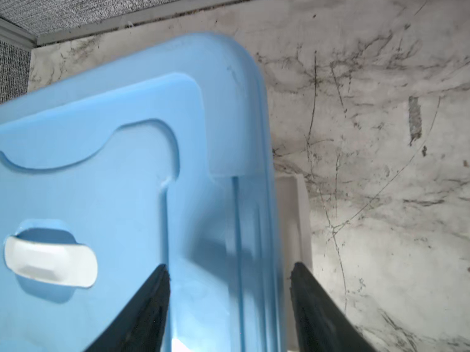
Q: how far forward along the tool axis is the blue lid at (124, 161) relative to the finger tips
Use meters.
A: approximately 0.048 metres
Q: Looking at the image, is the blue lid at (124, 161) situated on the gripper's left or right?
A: left
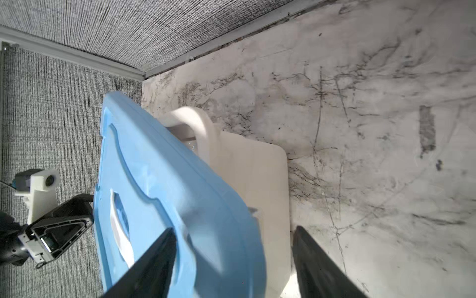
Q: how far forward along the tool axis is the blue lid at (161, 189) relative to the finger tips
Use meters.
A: approximately 0.023 metres
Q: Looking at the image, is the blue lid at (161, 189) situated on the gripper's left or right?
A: left
